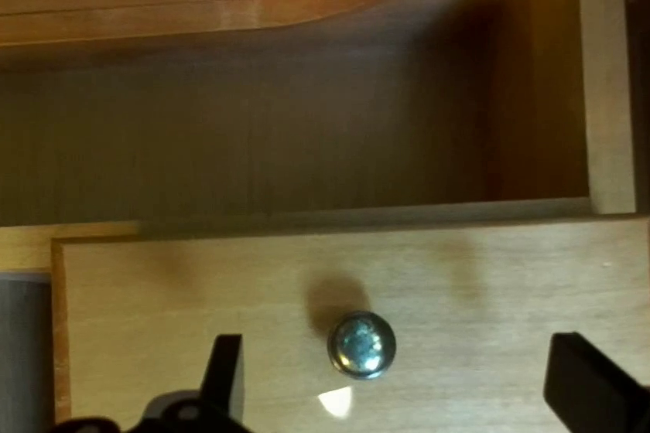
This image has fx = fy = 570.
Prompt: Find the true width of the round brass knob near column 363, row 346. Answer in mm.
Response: 23 millimetres

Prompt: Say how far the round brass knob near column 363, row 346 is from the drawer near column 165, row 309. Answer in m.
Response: 0.075 metres

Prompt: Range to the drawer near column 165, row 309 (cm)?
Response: 21.1 centimetres

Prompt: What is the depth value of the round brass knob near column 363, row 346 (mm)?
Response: 189 millimetres

